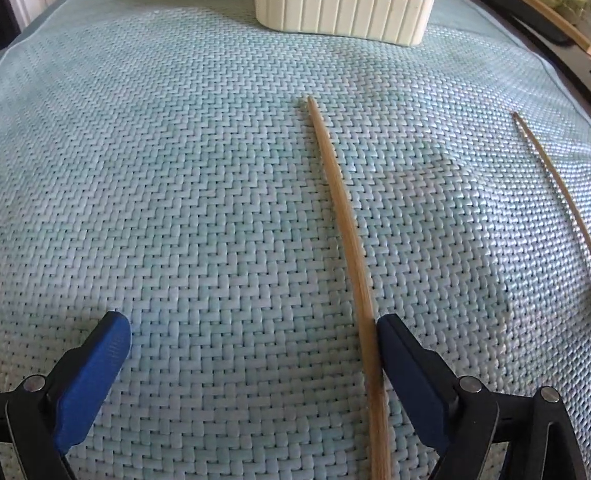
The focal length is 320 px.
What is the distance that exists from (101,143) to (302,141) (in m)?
0.115

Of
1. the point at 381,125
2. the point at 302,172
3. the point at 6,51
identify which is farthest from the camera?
the point at 6,51

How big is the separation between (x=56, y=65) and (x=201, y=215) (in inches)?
8.97

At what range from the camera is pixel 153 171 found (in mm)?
147

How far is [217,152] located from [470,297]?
144mm

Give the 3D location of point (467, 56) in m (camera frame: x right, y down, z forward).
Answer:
(0.196, -0.193, 0.270)

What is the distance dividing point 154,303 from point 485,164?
0.686ft

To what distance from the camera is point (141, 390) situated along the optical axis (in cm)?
9.8

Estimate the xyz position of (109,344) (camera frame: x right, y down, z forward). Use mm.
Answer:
(-59, 35, 87)

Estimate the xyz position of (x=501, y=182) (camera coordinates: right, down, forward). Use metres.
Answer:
(0.137, -0.036, 0.177)

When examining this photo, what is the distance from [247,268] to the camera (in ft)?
0.420

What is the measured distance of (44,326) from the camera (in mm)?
101

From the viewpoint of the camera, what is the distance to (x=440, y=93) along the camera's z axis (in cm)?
21.1

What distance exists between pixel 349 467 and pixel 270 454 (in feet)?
0.095

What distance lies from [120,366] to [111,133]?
0.438ft

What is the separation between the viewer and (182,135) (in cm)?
16.0

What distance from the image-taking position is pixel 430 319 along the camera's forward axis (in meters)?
0.125

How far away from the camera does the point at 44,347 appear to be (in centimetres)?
9.7

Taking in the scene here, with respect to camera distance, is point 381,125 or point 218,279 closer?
point 218,279

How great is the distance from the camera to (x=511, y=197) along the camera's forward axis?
171mm

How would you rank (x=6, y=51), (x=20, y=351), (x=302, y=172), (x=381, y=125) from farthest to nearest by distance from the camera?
(x=6, y=51) > (x=381, y=125) > (x=302, y=172) > (x=20, y=351)

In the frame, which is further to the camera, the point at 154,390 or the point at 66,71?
the point at 66,71

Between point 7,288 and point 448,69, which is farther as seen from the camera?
point 448,69
